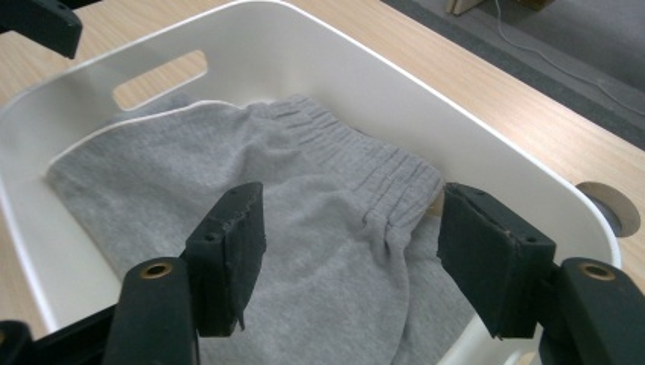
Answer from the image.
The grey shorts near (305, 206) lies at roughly 20.3 cm from the camera.
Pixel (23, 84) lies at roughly 32.5 cm from the camera.
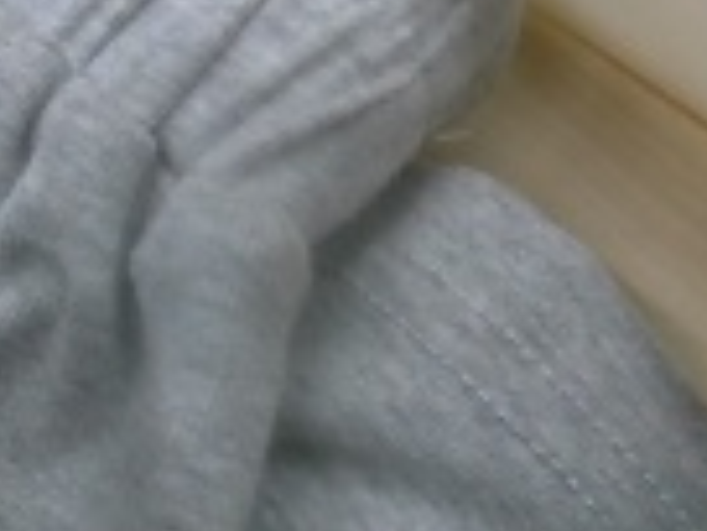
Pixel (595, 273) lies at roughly 12.8 cm from the camera.
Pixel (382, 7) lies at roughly 14.1 cm from the camera.
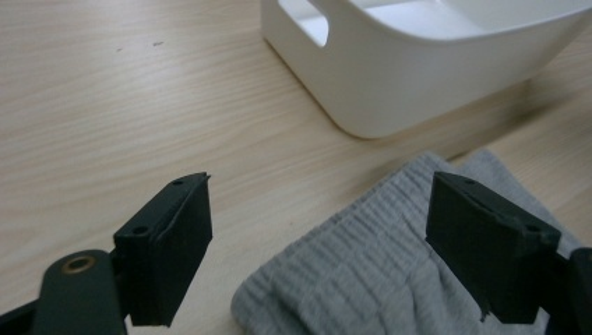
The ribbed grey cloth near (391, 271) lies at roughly 14.2 cm from the camera.
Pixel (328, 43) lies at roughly 20.1 cm from the camera.
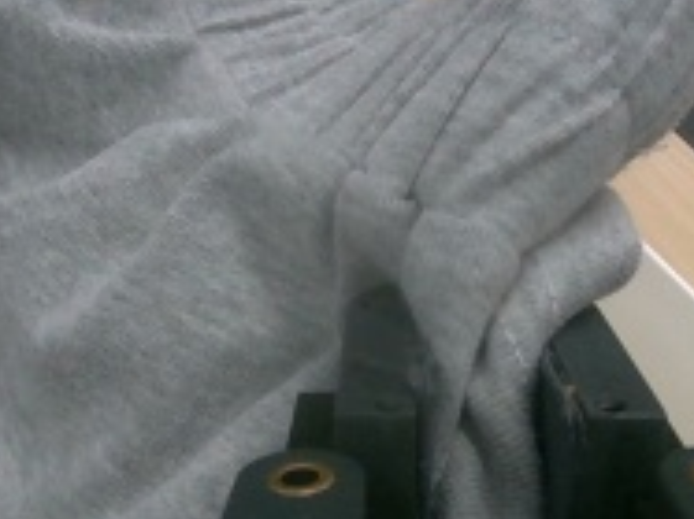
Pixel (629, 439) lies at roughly 7.4 cm from the camera.
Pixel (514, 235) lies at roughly 9.2 cm from the camera.
